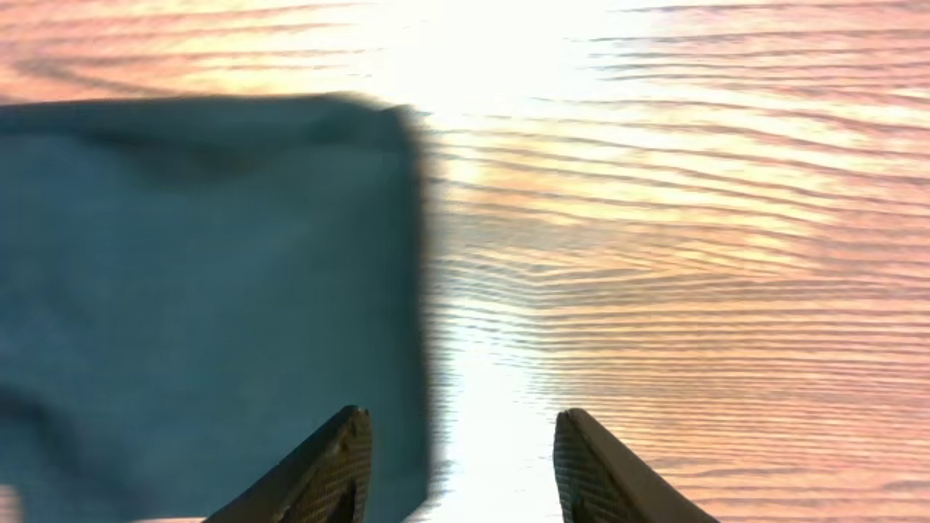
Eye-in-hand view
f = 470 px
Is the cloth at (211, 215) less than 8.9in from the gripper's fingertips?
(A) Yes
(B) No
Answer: A
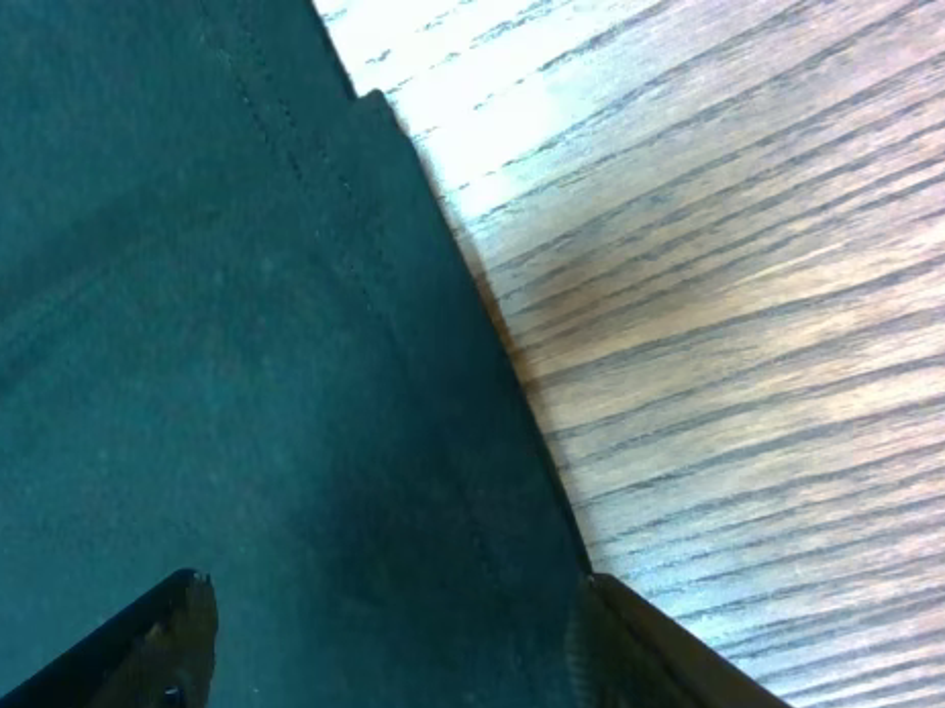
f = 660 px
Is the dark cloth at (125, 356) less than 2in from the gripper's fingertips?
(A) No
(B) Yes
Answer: A
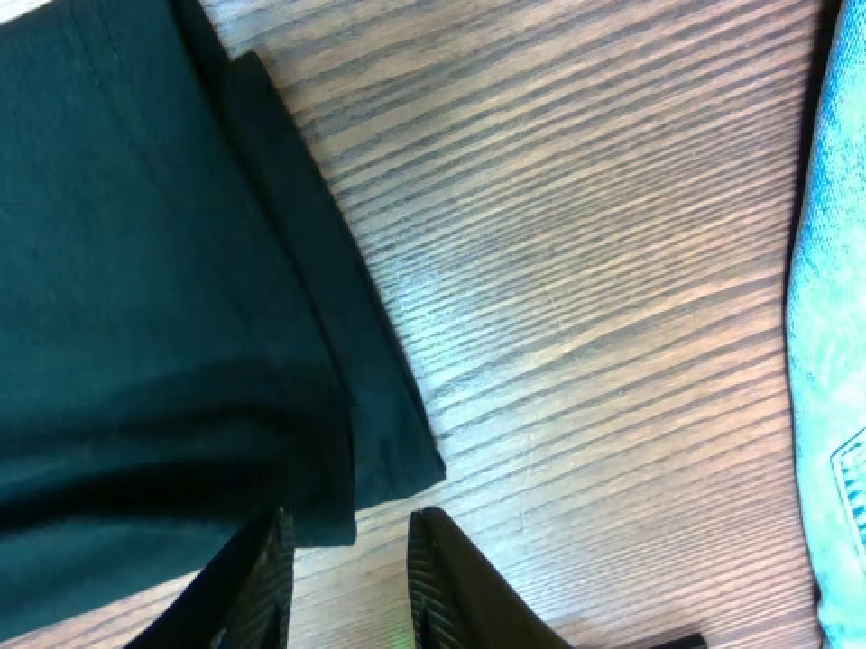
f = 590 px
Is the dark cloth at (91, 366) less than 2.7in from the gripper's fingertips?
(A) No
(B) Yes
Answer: A
